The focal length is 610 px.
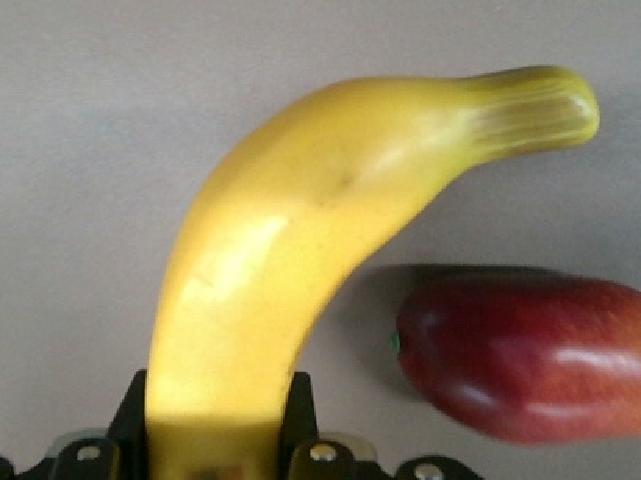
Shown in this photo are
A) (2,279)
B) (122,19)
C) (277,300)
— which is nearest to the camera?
(277,300)

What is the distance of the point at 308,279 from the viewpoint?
0.407ft

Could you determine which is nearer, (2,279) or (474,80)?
(474,80)

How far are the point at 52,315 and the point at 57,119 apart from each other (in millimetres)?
95

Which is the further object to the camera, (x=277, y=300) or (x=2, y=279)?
(x=2, y=279)

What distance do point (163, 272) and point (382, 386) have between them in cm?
11.6

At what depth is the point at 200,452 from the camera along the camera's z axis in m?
0.127

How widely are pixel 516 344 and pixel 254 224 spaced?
0.145 metres

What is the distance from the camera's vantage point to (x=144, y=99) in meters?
0.268

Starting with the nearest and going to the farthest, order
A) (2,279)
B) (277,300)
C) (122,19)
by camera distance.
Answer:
(277,300)
(122,19)
(2,279)

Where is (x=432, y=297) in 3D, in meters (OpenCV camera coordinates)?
(0.044, 0.023, 0.249)

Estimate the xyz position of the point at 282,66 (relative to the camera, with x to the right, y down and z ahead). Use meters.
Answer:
(-0.017, -0.078, 0.267)

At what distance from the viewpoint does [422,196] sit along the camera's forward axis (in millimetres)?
130

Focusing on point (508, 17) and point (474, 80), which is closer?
point (474, 80)

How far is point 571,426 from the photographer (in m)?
0.239

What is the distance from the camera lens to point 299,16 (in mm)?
263

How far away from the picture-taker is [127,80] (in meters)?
0.267

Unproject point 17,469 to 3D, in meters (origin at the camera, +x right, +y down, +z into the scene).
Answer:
(-0.153, 0.117, 0.300)

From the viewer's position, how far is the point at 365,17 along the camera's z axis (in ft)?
0.864

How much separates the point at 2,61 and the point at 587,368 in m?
0.278

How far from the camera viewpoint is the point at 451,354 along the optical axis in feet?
0.779

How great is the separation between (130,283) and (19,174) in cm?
7.4

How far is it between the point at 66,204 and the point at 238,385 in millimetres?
189
